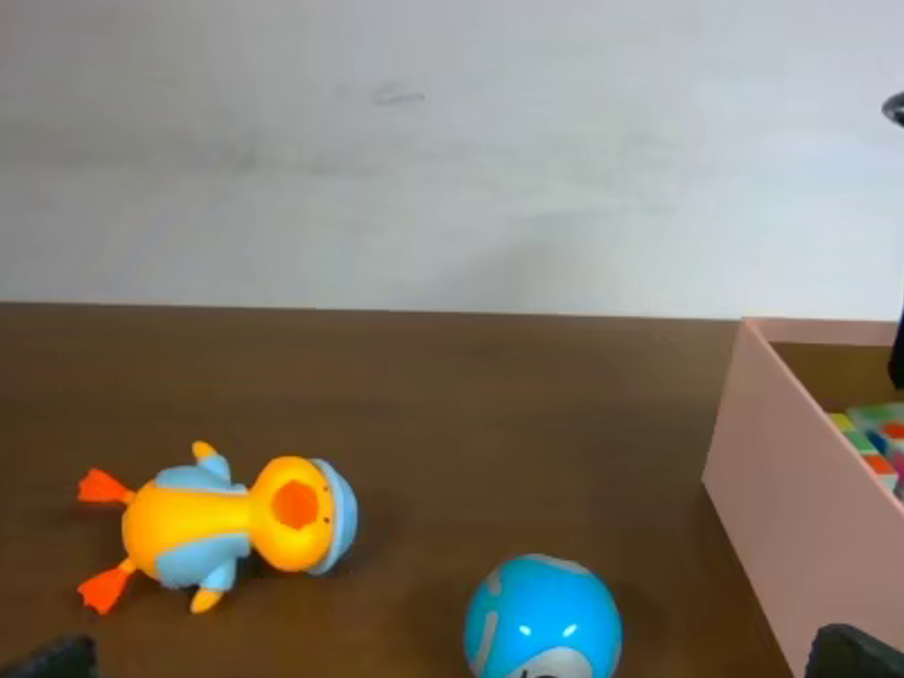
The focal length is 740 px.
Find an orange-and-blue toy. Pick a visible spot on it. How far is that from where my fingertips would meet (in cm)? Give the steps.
Where the fingertips would meet: at (457, 668), depth ≈ 9.5 cm
Orange-and-blue toy: at (197, 518), depth ≈ 31.2 cm
Forward = object depth - fingertip depth = 31.2 - 9.5 = 21.7 cm
Right of the fingertips ≈ -11.3 cm
Down from the fingertips ≈ 1.3 cm
Distance = sqrt(forward^2 + right^2 + down^2) = sqrt(21.7^2 + (-11.3)^2 + 1.3^2) = 24.5 cm
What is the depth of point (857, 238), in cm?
59.6
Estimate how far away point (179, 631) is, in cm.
31.6
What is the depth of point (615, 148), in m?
0.559
